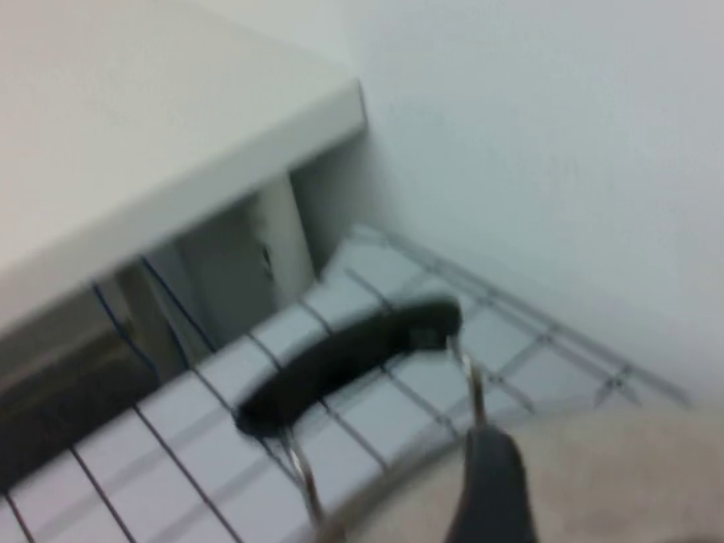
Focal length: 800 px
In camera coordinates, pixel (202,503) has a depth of 39.9 cm.
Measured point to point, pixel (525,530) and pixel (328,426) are 34.1 cm apart.
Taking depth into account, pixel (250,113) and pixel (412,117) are 11.0 cm apart.
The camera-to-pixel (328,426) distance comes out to 42.1 cm.
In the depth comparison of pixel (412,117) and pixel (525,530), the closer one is pixel (525,530).
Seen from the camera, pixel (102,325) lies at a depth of 152.2 cm.
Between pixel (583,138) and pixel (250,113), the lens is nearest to pixel (583,138).
